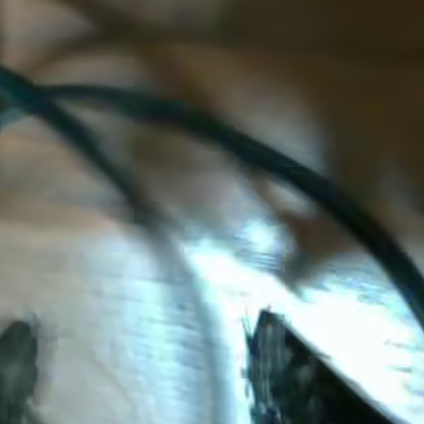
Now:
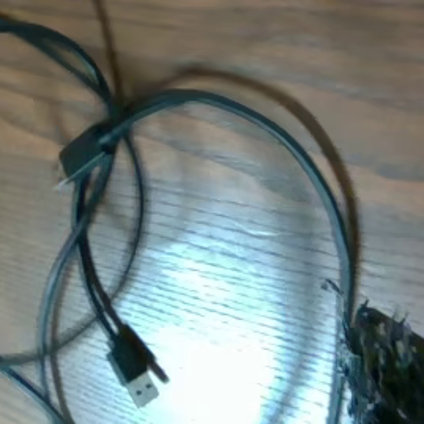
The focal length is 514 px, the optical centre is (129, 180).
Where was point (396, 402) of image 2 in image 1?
on the gripper
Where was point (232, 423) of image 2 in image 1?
out of view
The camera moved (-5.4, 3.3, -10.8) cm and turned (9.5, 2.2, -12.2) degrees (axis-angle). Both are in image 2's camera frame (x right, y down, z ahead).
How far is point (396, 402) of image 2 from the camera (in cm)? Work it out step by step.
Match in image 1: it moves with the camera, so can't triangulate
Depth by eye: about 7.4 cm
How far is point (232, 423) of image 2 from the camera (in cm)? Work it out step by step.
Match in image 1: out of view, so can't triangulate
Depth by eye: about 24.0 cm
